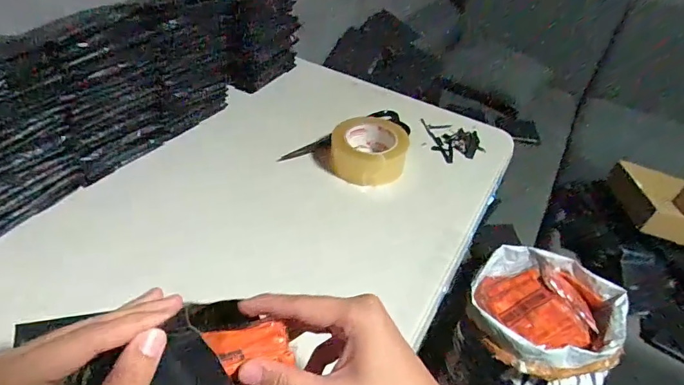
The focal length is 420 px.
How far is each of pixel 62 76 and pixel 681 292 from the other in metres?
1.436

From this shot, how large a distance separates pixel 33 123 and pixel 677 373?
134.1 centimetres

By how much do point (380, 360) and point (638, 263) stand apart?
1.175m

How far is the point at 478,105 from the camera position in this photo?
1.466m

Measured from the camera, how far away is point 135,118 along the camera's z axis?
0.601 metres

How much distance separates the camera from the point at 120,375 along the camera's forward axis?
217 mm

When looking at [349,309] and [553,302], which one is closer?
[349,309]

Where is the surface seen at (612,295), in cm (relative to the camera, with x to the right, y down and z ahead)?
(54.2, 20.6, 83.8)

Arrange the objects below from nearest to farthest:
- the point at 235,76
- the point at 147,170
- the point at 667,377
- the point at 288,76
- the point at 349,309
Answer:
the point at 349,309 < the point at 147,170 < the point at 235,76 < the point at 288,76 < the point at 667,377

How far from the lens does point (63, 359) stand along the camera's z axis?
8.17 inches

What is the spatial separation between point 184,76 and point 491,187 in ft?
1.673

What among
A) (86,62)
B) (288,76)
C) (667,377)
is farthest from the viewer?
(667,377)

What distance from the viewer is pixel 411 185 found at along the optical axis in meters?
0.641

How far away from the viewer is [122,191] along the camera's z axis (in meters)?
0.573

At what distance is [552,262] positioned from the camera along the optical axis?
88.7cm

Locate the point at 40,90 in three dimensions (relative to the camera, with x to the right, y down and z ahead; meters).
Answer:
(-0.342, -0.116, 0.474)

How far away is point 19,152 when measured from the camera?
0.480 meters

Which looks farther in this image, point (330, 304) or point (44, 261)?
point (44, 261)

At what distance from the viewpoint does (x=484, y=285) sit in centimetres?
81.6

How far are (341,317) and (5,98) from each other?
0.443m

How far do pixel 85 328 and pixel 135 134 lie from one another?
0.452 meters

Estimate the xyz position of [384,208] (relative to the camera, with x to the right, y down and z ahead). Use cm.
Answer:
(6.0, 2.3, 59.7)

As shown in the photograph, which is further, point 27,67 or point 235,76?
point 235,76
